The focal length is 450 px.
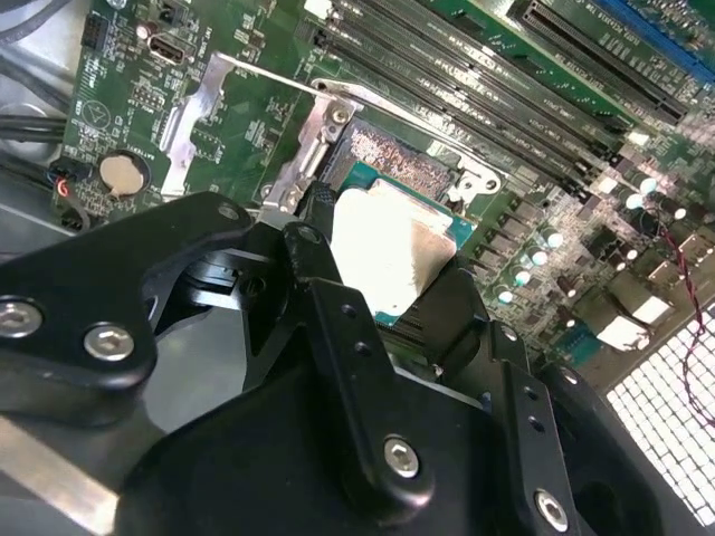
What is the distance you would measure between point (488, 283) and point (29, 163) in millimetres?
252

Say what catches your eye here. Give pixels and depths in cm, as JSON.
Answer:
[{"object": "cpu", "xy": [391, 251], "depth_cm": 14.3}]

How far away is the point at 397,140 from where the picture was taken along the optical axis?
205mm

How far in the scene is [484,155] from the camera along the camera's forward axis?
211mm

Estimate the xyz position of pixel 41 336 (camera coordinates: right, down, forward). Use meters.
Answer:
(-0.040, 0.009, 0.056)

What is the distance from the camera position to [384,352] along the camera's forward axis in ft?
0.26

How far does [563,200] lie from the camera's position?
22.4 centimetres

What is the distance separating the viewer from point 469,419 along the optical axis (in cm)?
8.7

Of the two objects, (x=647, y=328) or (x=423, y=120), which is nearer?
(x=423, y=120)

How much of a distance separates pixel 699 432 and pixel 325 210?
0.20 metres

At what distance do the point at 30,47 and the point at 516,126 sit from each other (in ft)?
0.73

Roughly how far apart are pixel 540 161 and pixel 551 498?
0.18 metres

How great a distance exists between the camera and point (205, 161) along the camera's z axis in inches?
8.32

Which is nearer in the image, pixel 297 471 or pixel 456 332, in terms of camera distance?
pixel 297 471

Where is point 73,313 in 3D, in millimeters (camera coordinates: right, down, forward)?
(-39, 7, 61)

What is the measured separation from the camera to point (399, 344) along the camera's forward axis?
27.1 cm

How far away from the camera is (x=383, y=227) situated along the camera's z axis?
0.453ft

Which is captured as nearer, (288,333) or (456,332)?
(288,333)
